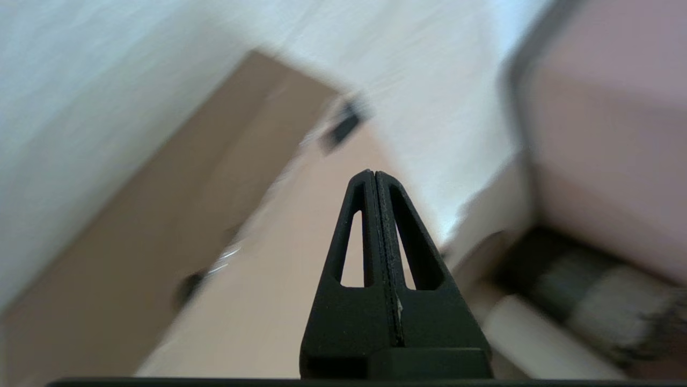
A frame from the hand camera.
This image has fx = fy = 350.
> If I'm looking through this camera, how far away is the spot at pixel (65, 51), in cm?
The camera is 19.5 centimetres from the spot at pixel (65, 51).
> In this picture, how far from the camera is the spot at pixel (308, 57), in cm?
It's roughly 31.4 centimetres from the lens.
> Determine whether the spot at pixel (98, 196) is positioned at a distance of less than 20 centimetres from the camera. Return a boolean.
false
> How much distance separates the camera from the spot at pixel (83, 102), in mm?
About 211 millimetres.
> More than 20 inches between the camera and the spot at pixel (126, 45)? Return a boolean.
false
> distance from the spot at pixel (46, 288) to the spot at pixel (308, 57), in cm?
26.8 centimetres or so.
